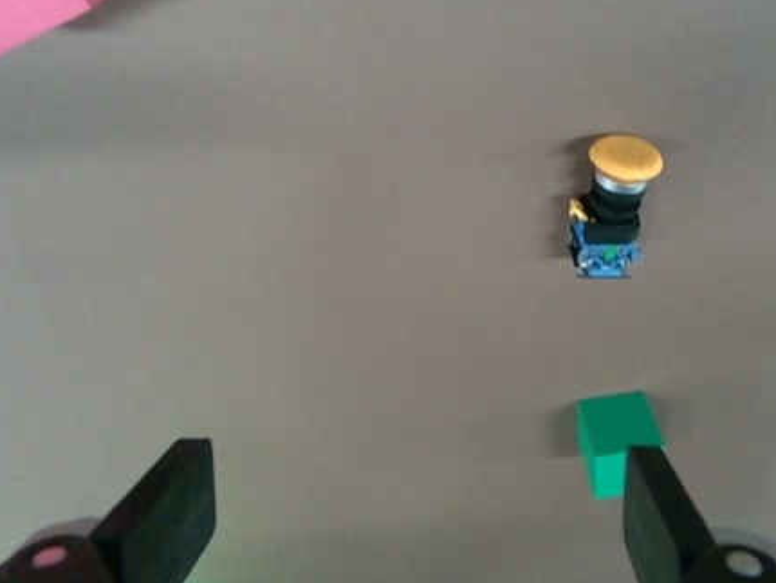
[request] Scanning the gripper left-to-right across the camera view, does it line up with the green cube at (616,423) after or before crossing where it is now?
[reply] after
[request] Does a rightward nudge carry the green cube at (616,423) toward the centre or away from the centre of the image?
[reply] away from the centre
